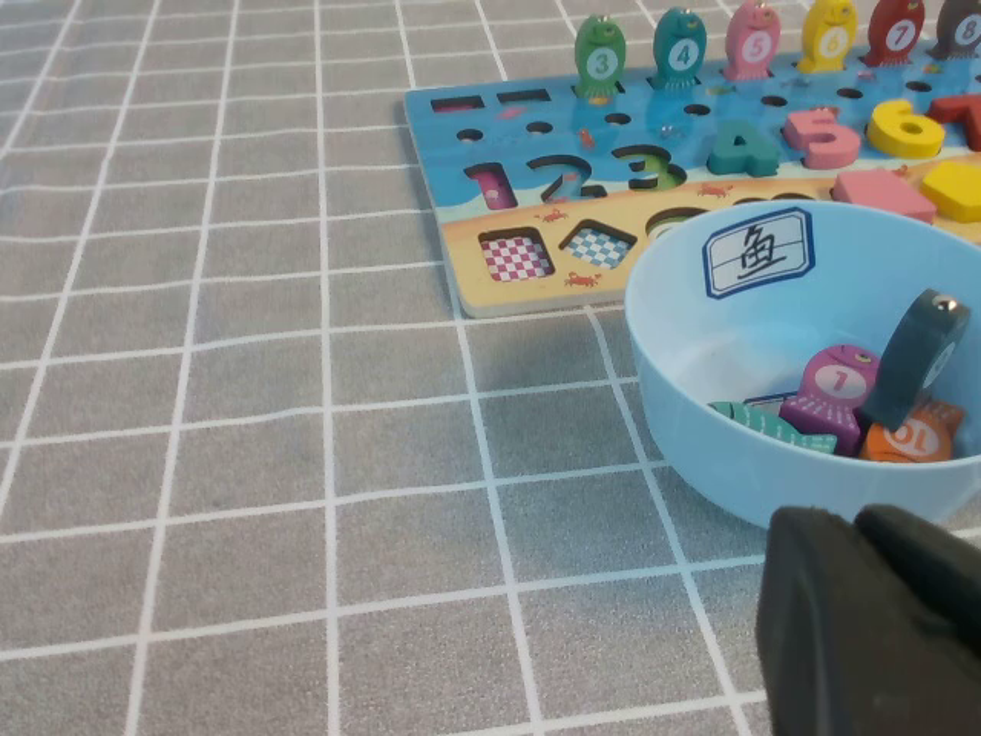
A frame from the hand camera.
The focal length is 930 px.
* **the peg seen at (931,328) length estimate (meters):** 0.041
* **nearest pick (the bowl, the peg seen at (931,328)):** peg
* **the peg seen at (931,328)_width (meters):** 0.015
